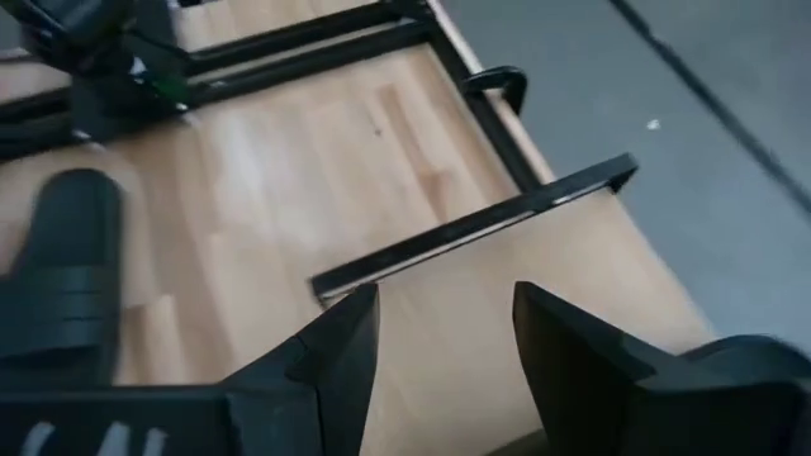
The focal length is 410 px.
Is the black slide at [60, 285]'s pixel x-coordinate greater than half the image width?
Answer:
No
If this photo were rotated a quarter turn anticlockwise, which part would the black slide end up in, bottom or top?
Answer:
Bottom
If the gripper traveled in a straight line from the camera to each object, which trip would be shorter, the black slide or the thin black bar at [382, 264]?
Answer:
The thin black bar
